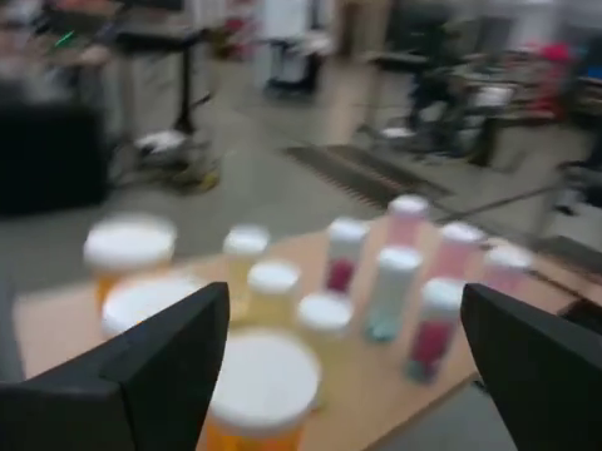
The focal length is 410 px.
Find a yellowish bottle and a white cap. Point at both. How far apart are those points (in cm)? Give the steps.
Yellowish bottle: pixel (275, 273), depth ≈ 22.9 cm
White cap: pixel (129, 242), depth ≈ 22.1 cm
Gap in the image plane ≈ 8.1 cm
Depth gap = 22.9 - 22.1 = 0.8 cm
Straight-line distance = √(gap in the image plane² + depth gap²) = √(8.1² + 0.8²) = 8.1 cm
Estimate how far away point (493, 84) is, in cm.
431.0
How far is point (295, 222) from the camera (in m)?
2.622
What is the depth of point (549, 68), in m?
4.613
